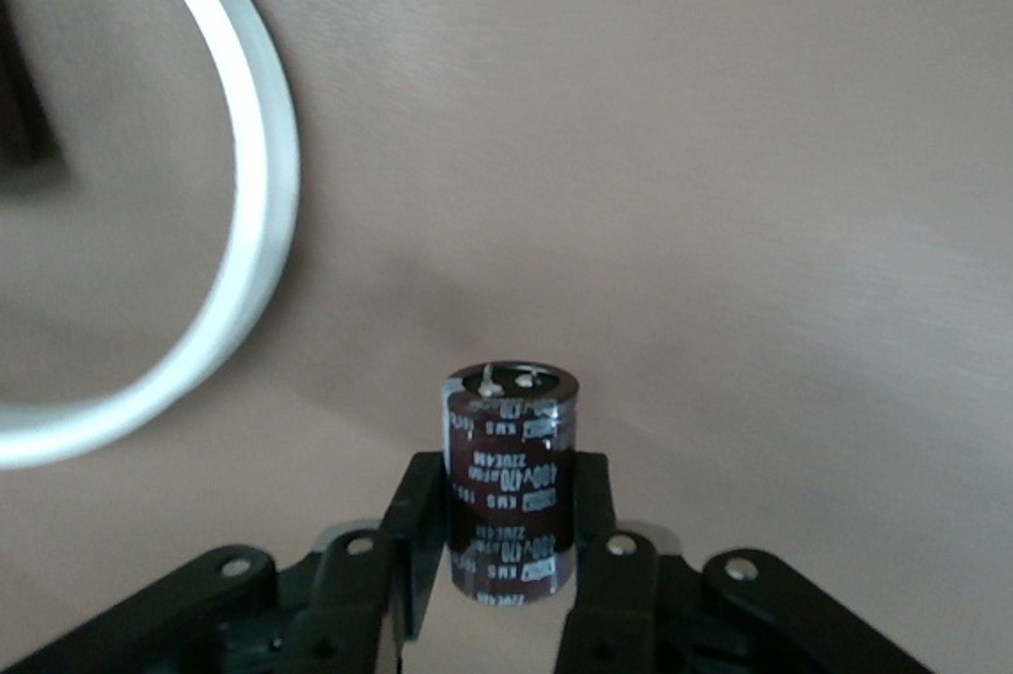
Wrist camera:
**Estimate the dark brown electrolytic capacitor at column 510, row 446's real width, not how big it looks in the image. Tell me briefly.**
Around 0.027 metres across.

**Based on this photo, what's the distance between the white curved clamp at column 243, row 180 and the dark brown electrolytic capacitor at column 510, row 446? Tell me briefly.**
~0.092 metres

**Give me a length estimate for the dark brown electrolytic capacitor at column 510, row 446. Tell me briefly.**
around 0.051 metres

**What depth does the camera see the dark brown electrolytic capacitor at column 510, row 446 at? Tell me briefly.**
Roughly 0.138 metres.

